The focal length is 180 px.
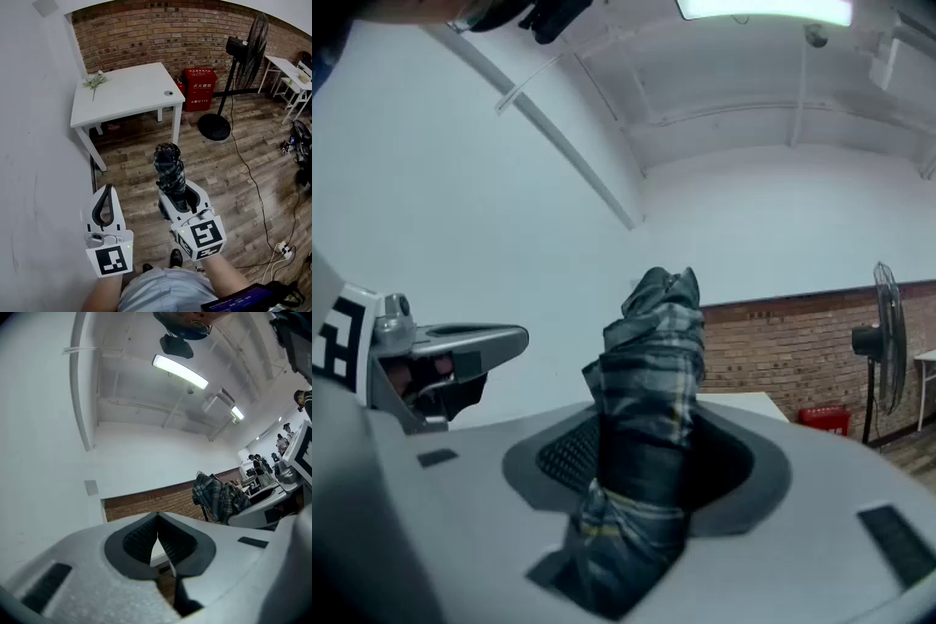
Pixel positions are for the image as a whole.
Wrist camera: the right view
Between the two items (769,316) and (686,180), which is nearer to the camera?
(769,316)

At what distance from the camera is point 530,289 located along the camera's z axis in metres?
0.662

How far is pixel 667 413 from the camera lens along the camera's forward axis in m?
0.082

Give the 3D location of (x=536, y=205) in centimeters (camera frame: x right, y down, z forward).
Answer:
(-38.2, -45.6, 69.6)

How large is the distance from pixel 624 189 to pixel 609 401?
5.609ft

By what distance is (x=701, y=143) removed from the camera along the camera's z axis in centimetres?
147.6

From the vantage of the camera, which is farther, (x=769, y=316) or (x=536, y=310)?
(x=769, y=316)

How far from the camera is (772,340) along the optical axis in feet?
3.870

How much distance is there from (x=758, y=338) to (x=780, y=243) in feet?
2.633

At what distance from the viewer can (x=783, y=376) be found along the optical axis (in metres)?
1.085

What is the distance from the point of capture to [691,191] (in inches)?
62.07

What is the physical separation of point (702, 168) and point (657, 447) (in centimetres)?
234.3

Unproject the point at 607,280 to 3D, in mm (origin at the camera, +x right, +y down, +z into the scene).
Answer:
(-106, -199, 1167)

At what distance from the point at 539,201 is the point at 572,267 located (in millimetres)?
338

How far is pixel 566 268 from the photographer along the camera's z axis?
0.847 m

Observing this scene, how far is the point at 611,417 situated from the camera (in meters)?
0.089

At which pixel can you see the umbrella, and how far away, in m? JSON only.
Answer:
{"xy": [652, 352], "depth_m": 0.089}
